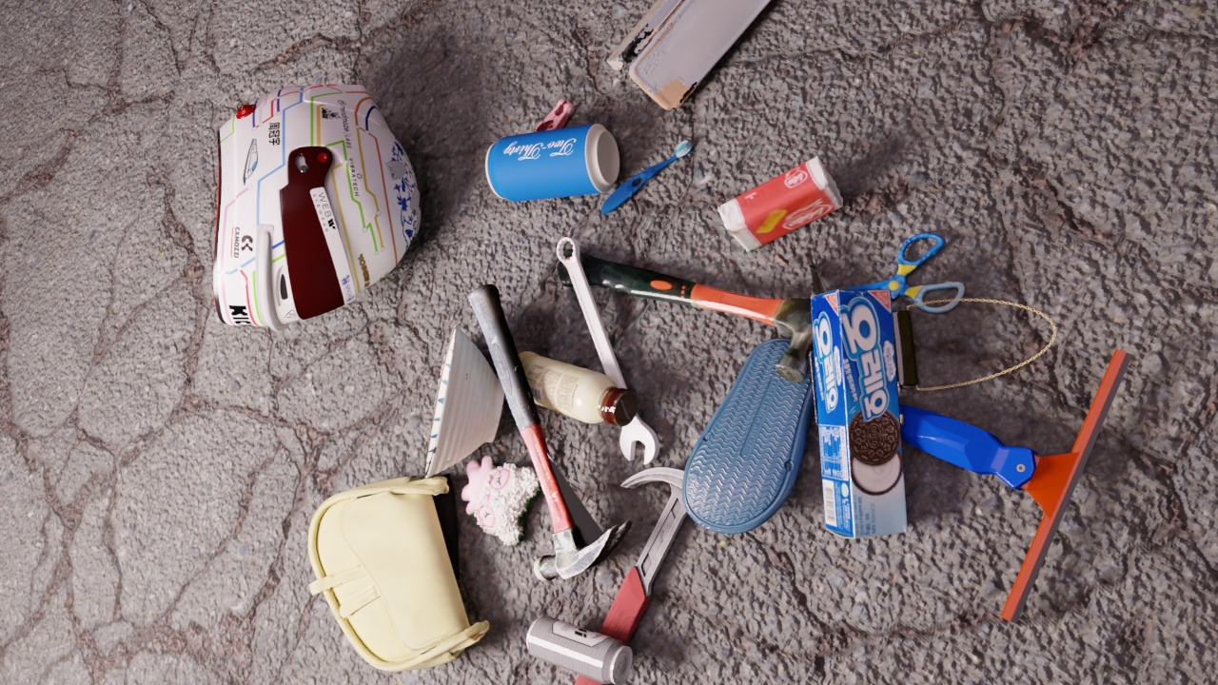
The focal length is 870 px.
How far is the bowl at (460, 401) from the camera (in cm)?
100.5
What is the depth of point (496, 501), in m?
0.984
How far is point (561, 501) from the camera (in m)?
0.917
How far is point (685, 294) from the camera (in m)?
0.926
